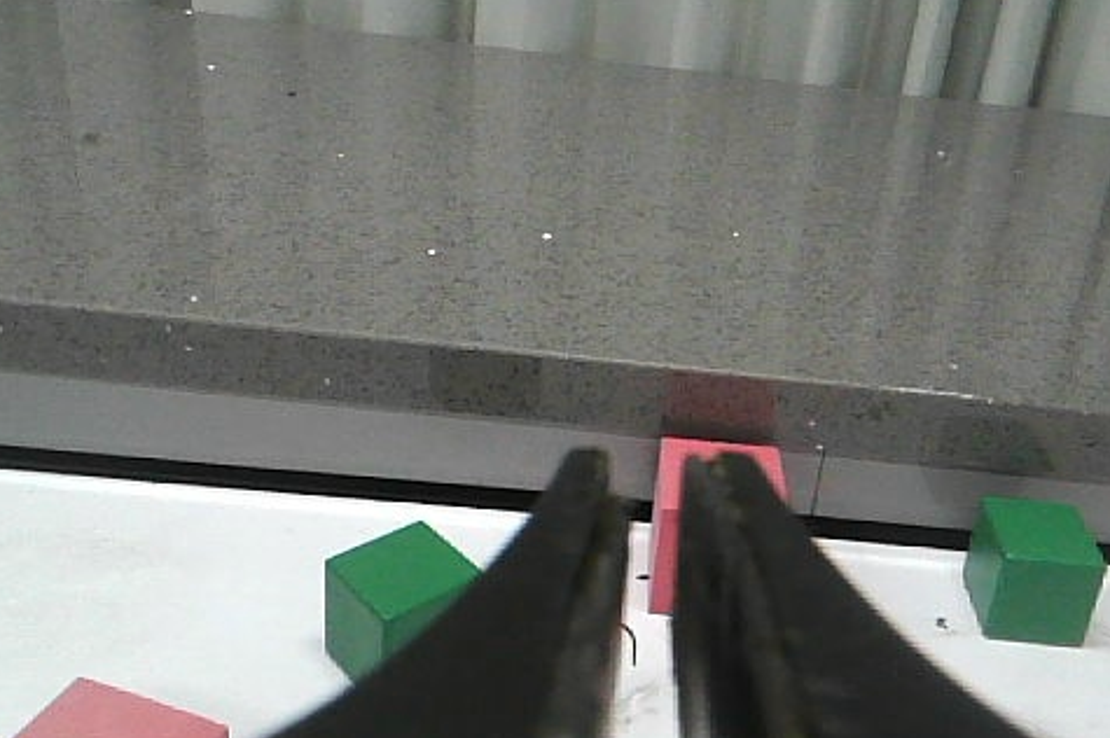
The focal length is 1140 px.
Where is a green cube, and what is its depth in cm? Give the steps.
Pixel: (1034, 568)
Edges: (1026, 641), (1042, 502)
Size in pixels = sqrt((1042 - 1026)^2 + (641 - 502)^2) = 140 px
Physical size: about 6.7 cm
Depth = focal length * physical size / size in pixels = 1140 * 6.7 / 140 = 54.6 cm
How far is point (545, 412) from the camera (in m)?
0.58
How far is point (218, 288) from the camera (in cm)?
59.5
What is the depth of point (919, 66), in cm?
116.5
